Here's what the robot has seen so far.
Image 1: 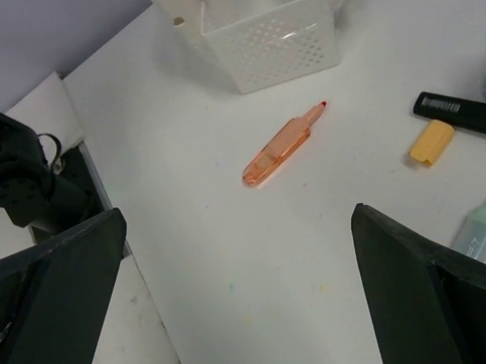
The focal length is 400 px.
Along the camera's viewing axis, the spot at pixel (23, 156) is three hundred seventy-eight millimetres out.
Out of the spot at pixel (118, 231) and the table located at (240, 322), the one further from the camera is the table located at (240, 322).
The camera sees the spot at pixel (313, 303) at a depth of three hundred thirty-seven millimetres.
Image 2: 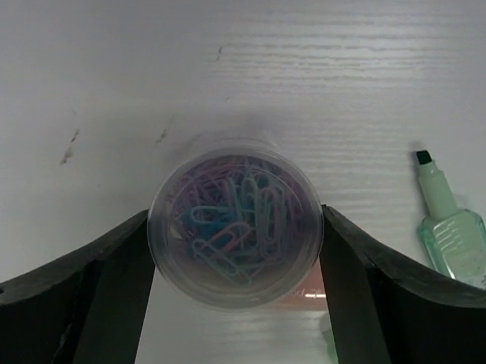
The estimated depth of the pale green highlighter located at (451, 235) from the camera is one hundred seventy-five millimetres.
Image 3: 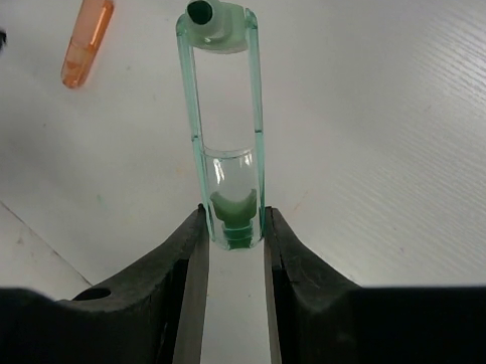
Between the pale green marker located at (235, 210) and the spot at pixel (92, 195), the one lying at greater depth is the spot at pixel (92, 195).
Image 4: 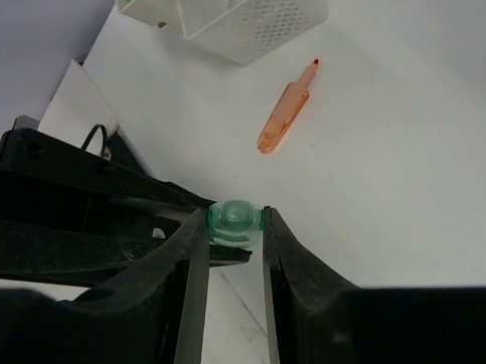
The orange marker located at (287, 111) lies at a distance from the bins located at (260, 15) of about one hundred two millimetres.
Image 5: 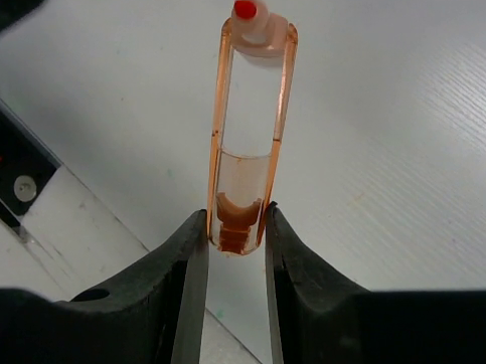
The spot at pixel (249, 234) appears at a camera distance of one hundred fifty-one millimetres.
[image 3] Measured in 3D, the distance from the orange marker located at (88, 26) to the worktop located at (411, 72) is two hundred sixty-two millimetres.
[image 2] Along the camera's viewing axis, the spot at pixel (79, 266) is ninety-one millimetres out.
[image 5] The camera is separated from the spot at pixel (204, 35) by three hundred seventy-two millimetres.
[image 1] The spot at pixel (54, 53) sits six hundred forty millimetres from the camera.
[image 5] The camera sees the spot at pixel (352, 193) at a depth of three hundred thirty-nine millimetres.
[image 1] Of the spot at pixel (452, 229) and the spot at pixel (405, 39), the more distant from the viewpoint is the spot at pixel (405, 39).
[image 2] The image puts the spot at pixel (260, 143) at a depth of one hundred eighty millimetres.
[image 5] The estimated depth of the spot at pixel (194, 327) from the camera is one hundred ten millimetres.
